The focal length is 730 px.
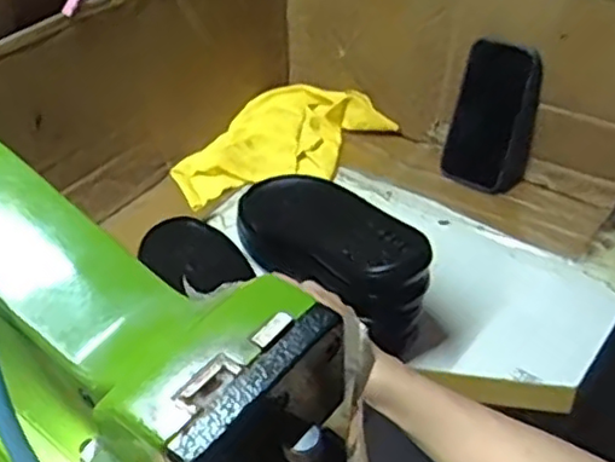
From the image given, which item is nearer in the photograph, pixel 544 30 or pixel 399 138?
pixel 544 30

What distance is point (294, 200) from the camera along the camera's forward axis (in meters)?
0.79

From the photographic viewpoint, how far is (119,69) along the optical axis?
0.85 m

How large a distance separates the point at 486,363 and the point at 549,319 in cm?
10.7

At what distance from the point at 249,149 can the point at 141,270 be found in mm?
681

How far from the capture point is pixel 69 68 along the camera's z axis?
2.637 feet

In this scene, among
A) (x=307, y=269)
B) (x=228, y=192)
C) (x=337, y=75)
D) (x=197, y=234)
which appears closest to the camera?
(x=307, y=269)

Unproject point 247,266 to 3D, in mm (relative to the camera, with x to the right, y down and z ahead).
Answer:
(-64, 37, 765)

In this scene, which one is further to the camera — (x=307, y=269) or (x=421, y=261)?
(x=307, y=269)

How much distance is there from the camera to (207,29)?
2.975 ft

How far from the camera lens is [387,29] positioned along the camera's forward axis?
3.069 feet

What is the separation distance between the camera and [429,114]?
0.94m

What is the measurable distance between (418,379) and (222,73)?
586mm

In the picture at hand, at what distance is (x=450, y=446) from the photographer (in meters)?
0.49

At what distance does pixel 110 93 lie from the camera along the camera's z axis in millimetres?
854

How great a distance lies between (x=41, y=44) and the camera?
765mm

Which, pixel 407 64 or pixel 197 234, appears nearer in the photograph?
pixel 197 234

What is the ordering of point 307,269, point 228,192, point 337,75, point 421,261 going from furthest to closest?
1. point 337,75
2. point 228,192
3. point 307,269
4. point 421,261

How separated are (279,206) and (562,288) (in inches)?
12.13

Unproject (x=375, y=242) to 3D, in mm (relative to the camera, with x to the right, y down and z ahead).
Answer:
(62, 11, 679)

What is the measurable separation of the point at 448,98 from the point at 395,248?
0.34m

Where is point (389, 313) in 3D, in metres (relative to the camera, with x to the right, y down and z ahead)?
(0.070, 0.071, 0.630)

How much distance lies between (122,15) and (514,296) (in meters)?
0.54
